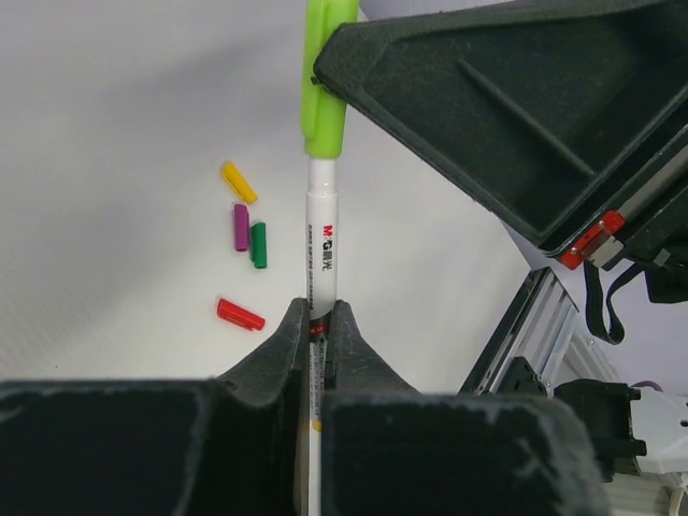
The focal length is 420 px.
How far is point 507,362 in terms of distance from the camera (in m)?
0.54

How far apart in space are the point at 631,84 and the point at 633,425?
0.37m

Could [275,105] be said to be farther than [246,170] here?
Yes

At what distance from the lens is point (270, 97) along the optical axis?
0.44 meters

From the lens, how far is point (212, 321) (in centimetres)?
33.6

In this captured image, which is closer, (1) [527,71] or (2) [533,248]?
(1) [527,71]

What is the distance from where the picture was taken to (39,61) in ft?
1.04

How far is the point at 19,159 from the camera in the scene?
29.1 centimetres

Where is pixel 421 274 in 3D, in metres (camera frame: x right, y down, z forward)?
(0.094, 0.016, 0.498)

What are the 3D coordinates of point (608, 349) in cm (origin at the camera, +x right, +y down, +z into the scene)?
(45.2, 15.1, 70.7)

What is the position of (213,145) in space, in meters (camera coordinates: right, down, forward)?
(-0.119, -0.106, 0.385)

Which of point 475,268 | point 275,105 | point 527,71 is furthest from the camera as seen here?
point 475,268

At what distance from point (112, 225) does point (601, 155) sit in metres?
0.32

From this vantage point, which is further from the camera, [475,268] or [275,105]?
[475,268]

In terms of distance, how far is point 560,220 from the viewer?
0.12m

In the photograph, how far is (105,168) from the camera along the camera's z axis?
323mm

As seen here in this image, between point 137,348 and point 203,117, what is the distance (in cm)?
21.6

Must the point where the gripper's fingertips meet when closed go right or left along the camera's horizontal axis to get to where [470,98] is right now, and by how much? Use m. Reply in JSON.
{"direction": "right", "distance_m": 0.032}

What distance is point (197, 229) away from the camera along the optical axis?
0.35 metres

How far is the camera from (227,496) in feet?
0.14

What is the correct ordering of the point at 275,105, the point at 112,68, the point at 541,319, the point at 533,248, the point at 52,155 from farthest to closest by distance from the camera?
the point at 533,248
the point at 541,319
the point at 275,105
the point at 112,68
the point at 52,155

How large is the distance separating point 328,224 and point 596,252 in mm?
76

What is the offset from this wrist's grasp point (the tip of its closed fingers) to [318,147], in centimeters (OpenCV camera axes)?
(-0.8, -5.0, -3.2)

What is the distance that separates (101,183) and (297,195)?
0.17m

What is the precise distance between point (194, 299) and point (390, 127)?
0.875 ft

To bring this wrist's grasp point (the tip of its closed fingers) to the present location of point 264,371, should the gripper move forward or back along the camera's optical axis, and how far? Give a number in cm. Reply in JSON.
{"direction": "back", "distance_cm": 6.4}

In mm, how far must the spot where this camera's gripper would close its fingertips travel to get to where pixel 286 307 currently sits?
236
